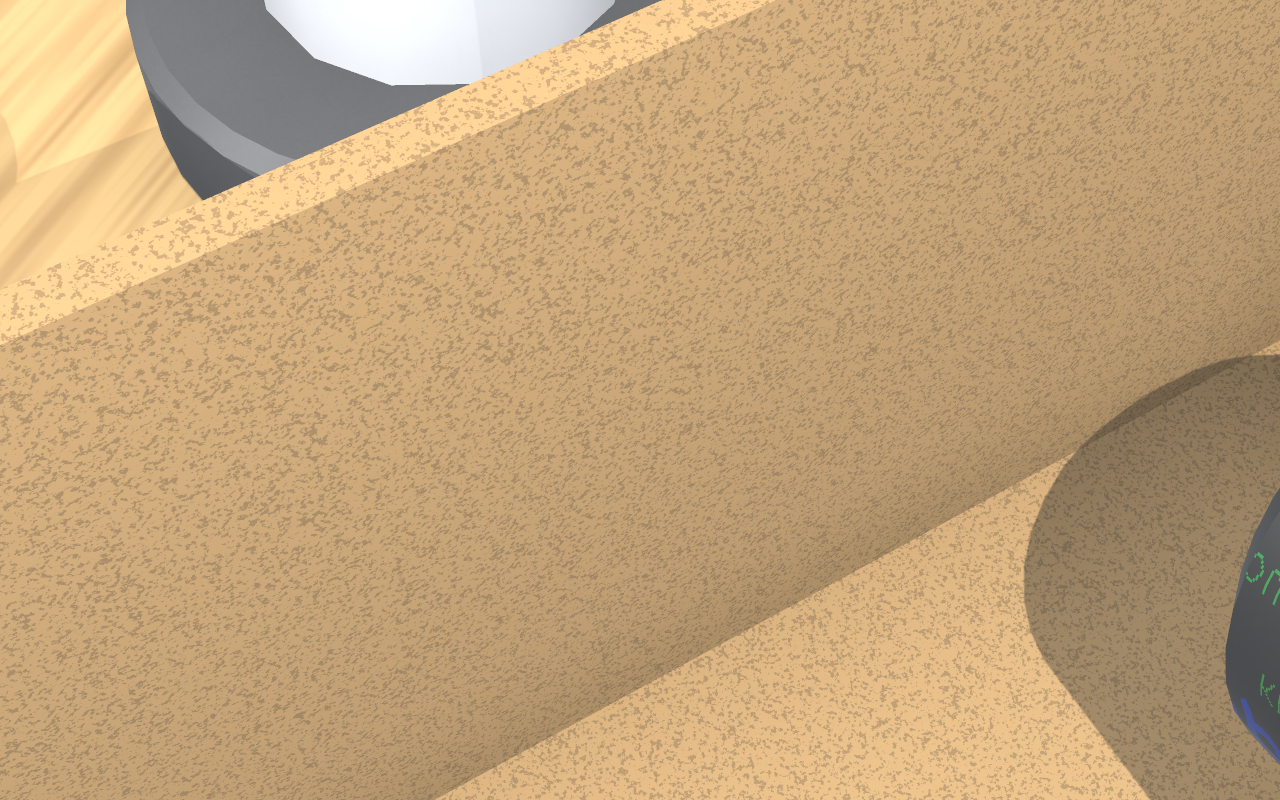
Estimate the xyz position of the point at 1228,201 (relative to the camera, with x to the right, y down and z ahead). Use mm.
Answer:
(103, -35, 348)

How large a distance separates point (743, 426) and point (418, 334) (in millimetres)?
79

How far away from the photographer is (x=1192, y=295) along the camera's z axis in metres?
0.37

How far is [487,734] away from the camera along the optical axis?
0.35 meters

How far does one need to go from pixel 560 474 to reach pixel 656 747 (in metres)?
0.09

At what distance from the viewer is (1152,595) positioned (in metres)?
0.38

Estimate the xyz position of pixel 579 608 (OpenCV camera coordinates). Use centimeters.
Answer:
(-1.0, 3.5, 33.2)

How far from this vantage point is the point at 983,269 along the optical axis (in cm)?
31.8

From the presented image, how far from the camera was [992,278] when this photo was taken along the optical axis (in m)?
0.32

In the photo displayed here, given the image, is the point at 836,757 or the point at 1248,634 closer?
the point at 1248,634

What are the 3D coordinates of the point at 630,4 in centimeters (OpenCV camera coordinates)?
(-0.2, -8.4, 42.4)

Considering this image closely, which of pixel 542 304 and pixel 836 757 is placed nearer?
pixel 542 304

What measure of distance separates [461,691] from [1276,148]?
16.7cm

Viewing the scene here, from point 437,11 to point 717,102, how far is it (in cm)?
16.1

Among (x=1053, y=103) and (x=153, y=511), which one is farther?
(x=1053, y=103)

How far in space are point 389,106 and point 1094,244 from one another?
0.500 feet

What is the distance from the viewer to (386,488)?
27.2cm

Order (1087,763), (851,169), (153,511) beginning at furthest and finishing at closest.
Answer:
(1087,763) → (851,169) → (153,511)

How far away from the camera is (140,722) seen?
284mm

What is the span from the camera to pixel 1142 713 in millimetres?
366

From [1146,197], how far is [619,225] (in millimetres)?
115

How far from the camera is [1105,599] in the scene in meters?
0.38

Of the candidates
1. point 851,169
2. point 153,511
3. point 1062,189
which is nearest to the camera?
point 153,511
